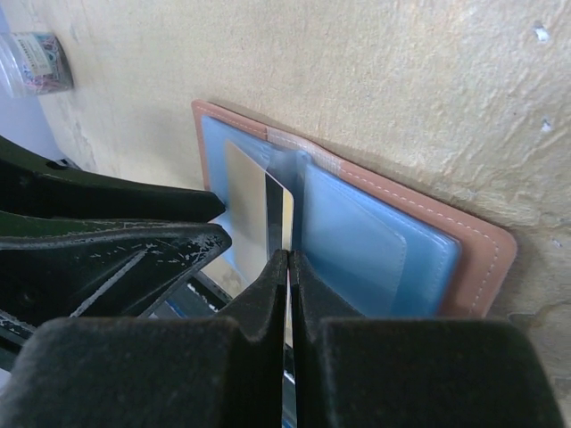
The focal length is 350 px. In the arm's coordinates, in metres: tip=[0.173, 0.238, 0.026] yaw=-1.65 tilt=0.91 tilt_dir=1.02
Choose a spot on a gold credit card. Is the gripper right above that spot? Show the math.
Gold credit card: at (260, 205)
Spot straight below the gripper: (316, 241)
Error right in the image ≈ -0.020 m
Error up in the image ≈ 0.016 m
Image right, in the arm's axes = (cos(yaw), sin(yaw)) = (cos(-1.65), sin(-1.65)) = (-0.079, -0.997)
Image up, in the arm's axes = (-sin(yaw), cos(yaw)) = (0.997, -0.079)
Move = error right × image right + error up × image up = -0.020 × (-0.079, -0.997) + 0.016 × (0.997, -0.079) = (0.018, 0.019) m
New position = tip + move = (0.173, 0.238) + (0.018, 0.019) = (0.191, 0.257) m
Length of the move = √(0.018² + 0.019²) = 0.026 m
Lined up (within 0.02 m)? 0.026 ≥ 0.02, so no
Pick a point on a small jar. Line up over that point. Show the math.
Small jar: at (34, 67)
Spot straight below the gripper: (316, 241)
Error right in the image ≈ -0.344 m
Error up in the image ≈ 0.050 m
Image right, in the arm's axes = (cos(yaw), sin(yaw)) = (cos(-1.65), sin(-1.65)) = (-0.079, -0.997)
Image up, in the arm's axes = (-sin(yaw), cos(yaw)) = (0.997, -0.079)
Move = error right × image right + error up × image up = -0.344 × (-0.079, -0.997) + 0.050 × (0.997, -0.079) = (0.077, 0.339) m
New position = tip + move = (0.173, 0.238) + (0.077, 0.339) = (0.250, 0.577) m
Length of the move = √(0.077² + 0.339²) = 0.348 m
Lined up before the move (within 0.02 m)? 0.348 ≥ 0.02, so no
